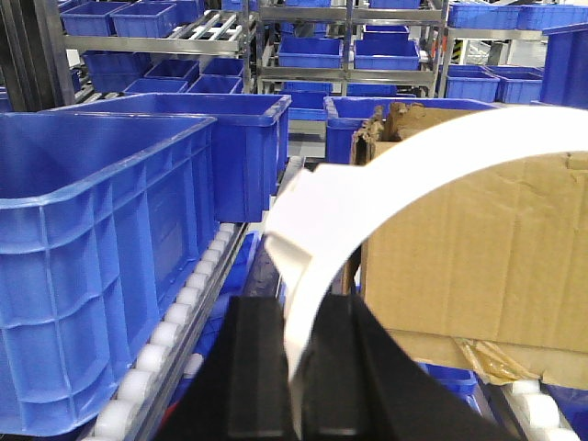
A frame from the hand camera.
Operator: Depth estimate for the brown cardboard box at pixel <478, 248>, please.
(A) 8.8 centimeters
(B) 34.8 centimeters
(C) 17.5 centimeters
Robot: (B)
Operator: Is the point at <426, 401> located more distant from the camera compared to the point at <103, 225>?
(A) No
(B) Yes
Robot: (A)
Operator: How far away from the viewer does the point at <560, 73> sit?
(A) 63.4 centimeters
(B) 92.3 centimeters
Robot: (B)
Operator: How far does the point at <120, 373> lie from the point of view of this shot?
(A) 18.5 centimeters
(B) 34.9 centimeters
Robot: (B)
